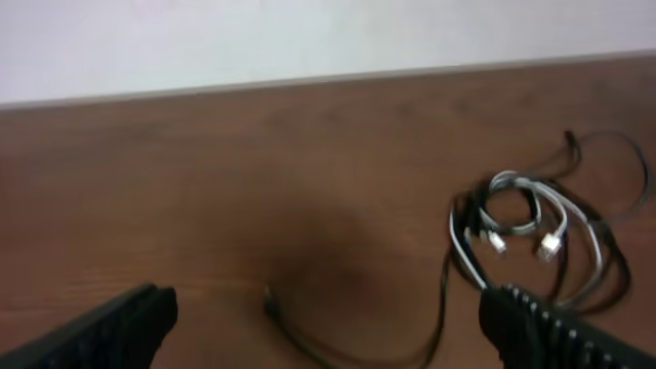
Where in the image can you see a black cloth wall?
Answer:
Black cloth wall not found
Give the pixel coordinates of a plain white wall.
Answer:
(306, 37)
